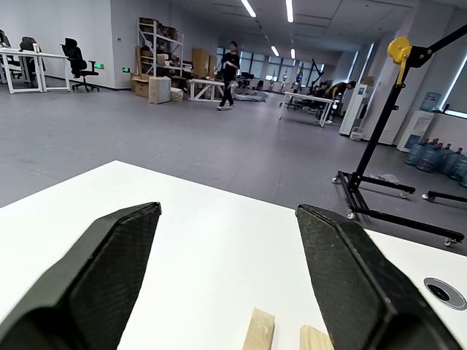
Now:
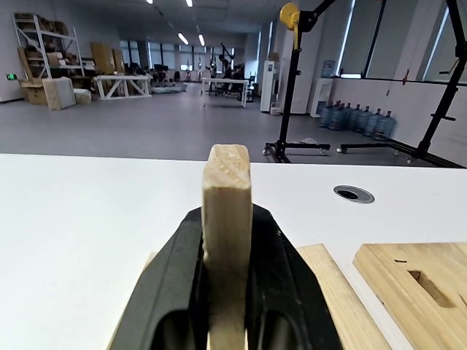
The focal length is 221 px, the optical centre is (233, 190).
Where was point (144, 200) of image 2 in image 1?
[241, 246]
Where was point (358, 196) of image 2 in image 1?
[450, 298]
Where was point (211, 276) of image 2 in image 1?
out of view
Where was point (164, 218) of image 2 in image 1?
[258, 271]
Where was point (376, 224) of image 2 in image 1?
[463, 340]
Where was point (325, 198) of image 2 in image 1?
hidden
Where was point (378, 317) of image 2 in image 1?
out of view
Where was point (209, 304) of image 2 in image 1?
out of view
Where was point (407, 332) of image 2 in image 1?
out of view
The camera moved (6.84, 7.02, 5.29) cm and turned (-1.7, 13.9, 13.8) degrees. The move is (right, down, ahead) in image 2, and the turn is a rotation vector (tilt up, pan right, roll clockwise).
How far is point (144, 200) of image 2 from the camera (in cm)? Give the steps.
Same point in image 1: (241, 246)
Lens distortion: small
With the camera's turn undone = (241, 246) rotated by (1.7, -13.9, -13.8) degrees = (200, 243)
Parallax in x = 200 − 144 = 56 px
Pixels from centre = 200 − 233 = -33 px
Depth = (focal length × move right − pixels from centre × move ahead) / parallax = (221 × 6.84 − (-33) × 5.29) / 56 = (1511.64 − (-174.57)) / 56 = 1686.21 / 56 = 30.1 cm
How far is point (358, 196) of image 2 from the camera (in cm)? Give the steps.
Same point in image 1: (450, 298)
Lens distortion: small
With the camera's turn undone = (450, 298) rotated by (1.7, -13.9, -13.8) degrees = (376, 233)
Parallax in y = 233 − 196 = 37 px
Pixels from centre = 233 − 190 = 43 px
Depth = (focal length × move down − pixels from centre × move ahead) / parallax = (221 × 7.02 − 43 × 5.29) / 37 = (1551.42 − 227.47) / 37 = 1323.95 / 37 = 35.8 cm
